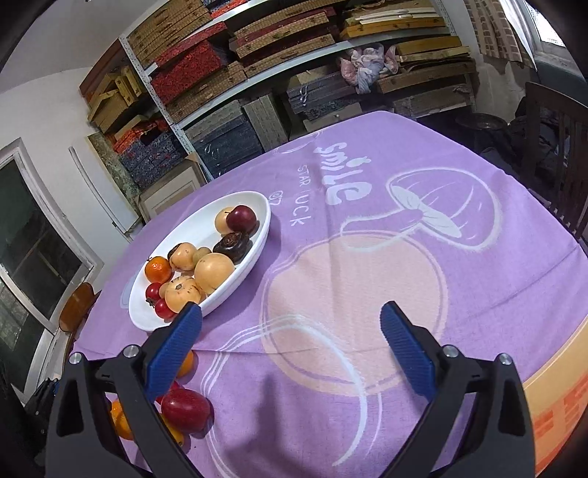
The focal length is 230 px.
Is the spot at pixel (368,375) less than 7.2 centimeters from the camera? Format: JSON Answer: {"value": false}
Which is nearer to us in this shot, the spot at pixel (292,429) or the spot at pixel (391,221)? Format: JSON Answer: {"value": "spot at pixel (292,429)"}
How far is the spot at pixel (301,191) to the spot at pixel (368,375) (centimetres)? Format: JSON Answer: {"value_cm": 28}
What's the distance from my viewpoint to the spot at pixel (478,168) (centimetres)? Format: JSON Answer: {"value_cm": 20}
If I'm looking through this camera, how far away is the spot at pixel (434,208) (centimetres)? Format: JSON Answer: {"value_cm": 20}
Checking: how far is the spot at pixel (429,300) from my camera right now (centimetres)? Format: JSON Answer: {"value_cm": 14}
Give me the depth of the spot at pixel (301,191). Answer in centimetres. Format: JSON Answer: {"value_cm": 35}
